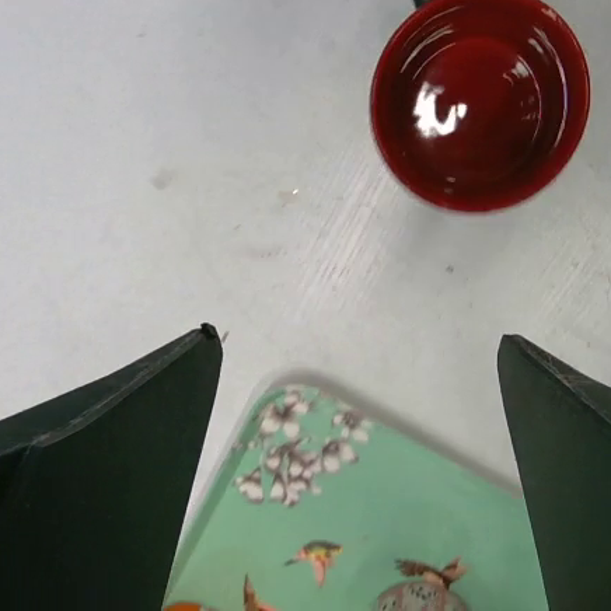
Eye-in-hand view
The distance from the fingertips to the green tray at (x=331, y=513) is 0.359 meters.
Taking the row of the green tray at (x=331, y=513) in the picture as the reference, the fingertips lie above it.
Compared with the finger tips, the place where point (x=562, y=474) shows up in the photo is lower.
